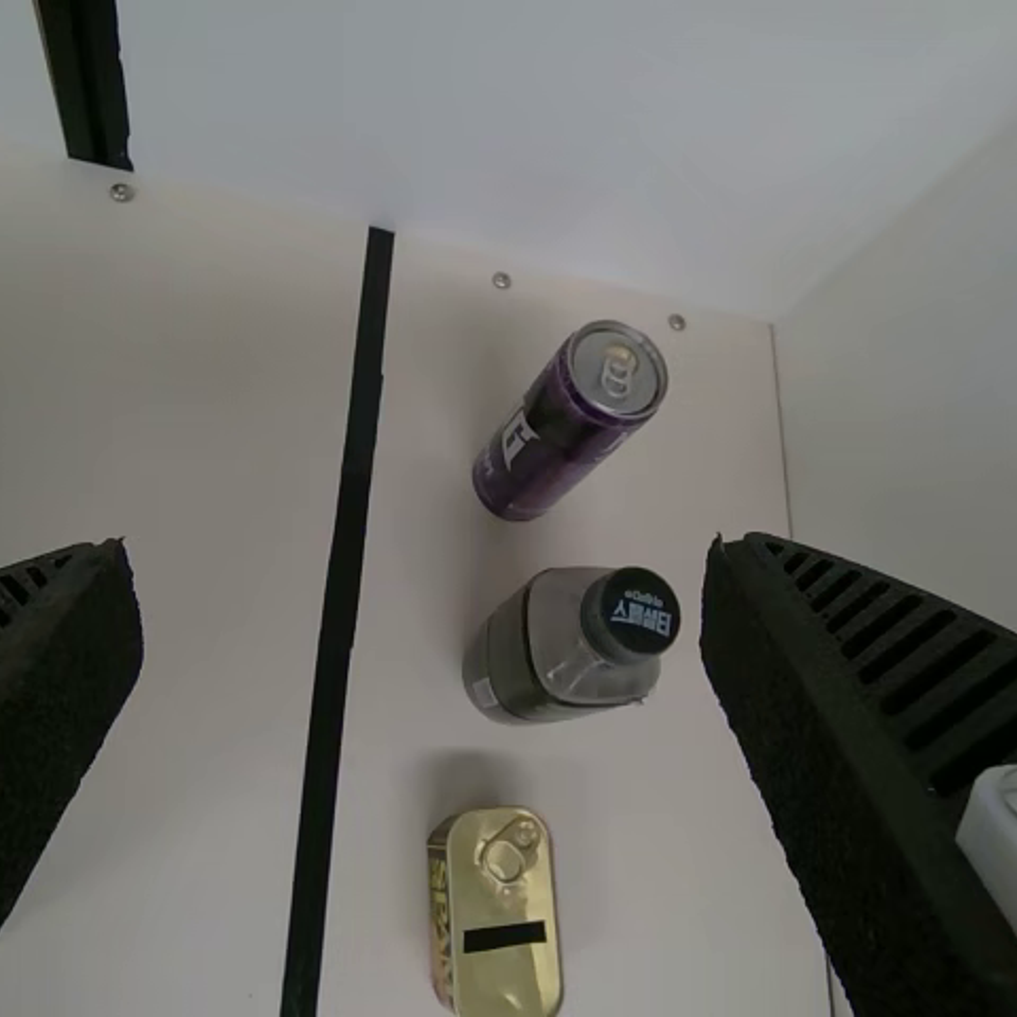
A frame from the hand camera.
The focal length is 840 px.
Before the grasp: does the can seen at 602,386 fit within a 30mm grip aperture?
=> No.
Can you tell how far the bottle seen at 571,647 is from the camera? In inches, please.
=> 14.4
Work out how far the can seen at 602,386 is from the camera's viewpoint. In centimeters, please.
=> 40.3
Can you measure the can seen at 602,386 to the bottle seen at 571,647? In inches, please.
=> 5.0
